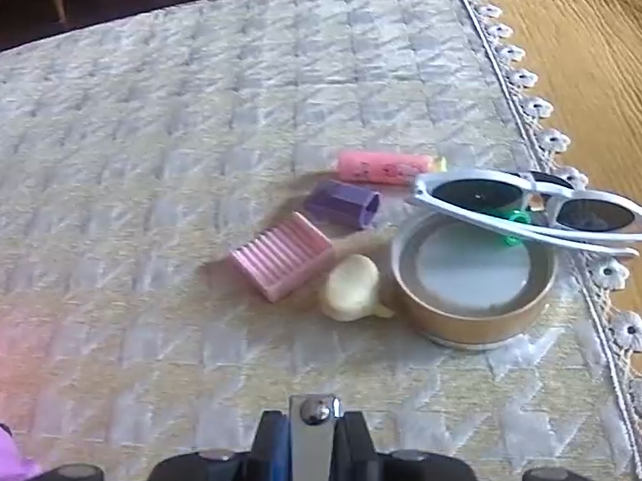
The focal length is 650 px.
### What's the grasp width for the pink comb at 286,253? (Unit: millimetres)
approximately 45 millimeters

